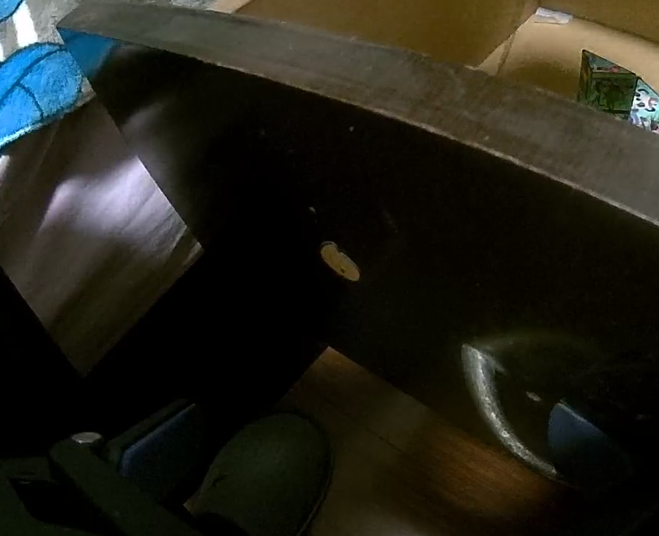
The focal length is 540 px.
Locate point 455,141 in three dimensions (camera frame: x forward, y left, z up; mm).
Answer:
(88, -21, 21)

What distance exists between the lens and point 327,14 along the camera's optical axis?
24.4 cm

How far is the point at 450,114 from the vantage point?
0.091m

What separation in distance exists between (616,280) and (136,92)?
0.516 ft

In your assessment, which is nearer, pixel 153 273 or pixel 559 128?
pixel 559 128

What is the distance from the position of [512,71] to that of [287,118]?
0.297 metres

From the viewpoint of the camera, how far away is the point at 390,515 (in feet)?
1.476

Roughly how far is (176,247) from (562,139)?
0.293 meters

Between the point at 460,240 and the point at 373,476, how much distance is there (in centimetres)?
41.2

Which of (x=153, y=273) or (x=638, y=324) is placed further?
(x=153, y=273)

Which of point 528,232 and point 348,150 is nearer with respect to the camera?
point 528,232

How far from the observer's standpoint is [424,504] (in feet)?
1.470

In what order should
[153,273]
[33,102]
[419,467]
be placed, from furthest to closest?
1. [419,467]
2. [153,273]
3. [33,102]

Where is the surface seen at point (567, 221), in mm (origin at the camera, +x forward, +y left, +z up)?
(83, -39, 8)

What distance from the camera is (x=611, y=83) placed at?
0.852ft

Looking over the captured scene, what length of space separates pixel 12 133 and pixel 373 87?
229 mm

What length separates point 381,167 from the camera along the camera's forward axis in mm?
111

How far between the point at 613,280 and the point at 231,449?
17.32 inches

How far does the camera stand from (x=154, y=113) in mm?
177

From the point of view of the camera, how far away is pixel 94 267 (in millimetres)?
309

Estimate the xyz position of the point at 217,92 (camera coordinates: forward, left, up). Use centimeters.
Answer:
(13.3, 2.9, 4.4)

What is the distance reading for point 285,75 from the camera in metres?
0.110

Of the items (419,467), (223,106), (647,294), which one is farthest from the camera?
(419,467)
